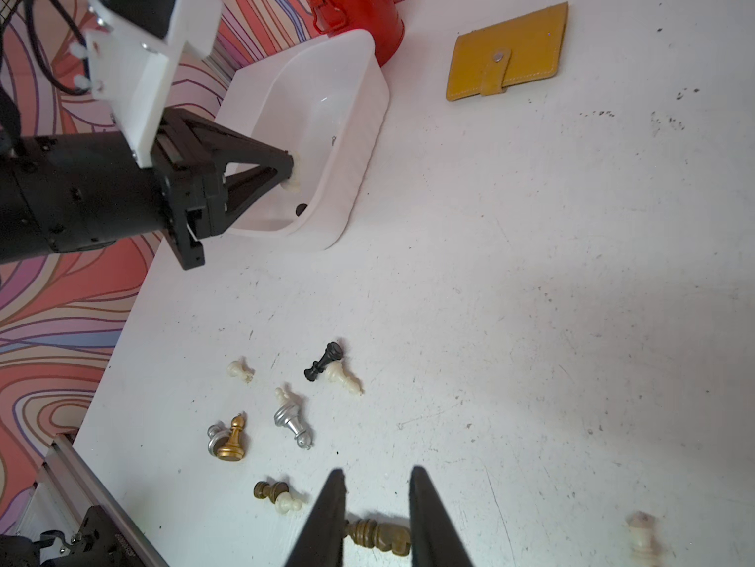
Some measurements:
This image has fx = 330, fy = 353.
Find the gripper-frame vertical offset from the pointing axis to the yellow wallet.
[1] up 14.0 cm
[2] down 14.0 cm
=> [1] up 14.0 cm
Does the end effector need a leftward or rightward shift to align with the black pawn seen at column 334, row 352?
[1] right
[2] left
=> [2] left
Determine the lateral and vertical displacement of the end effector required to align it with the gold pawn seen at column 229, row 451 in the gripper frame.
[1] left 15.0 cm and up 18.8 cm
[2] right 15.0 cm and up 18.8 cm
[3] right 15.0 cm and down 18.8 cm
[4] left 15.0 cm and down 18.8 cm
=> [4] left 15.0 cm and down 18.8 cm
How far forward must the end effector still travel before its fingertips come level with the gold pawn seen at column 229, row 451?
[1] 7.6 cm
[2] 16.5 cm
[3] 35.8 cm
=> [2] 16.5 cm
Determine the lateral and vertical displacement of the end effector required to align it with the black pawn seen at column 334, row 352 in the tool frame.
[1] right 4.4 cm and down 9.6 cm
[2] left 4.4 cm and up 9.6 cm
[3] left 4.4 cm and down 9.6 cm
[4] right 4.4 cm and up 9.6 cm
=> [3] left 4.4 cm and down 9.6 cm
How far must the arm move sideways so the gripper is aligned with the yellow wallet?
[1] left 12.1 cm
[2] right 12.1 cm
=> [2] right 12.1 cm
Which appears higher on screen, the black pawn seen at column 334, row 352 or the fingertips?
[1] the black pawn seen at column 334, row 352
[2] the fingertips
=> [1] the black pawn seen at column 334, row 352
